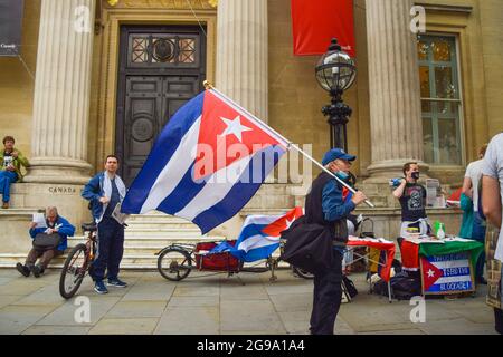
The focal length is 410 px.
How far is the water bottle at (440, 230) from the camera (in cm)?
594.1
